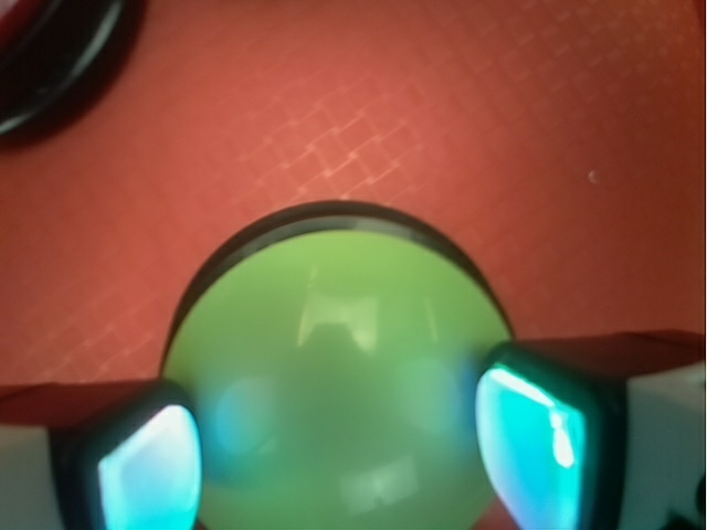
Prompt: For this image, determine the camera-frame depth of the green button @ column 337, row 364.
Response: It's about 0.068m away.

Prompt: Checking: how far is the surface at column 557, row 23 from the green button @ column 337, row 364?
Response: Somewhere around 0.118m.

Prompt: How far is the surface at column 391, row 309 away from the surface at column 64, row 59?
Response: It's about 0.098m.

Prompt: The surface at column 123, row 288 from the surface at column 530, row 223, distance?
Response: About 0.115m, straight-line.

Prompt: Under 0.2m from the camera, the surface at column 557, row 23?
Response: Yes

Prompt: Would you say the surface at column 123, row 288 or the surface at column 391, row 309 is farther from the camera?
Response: It would be the surface at column 123, row 288.

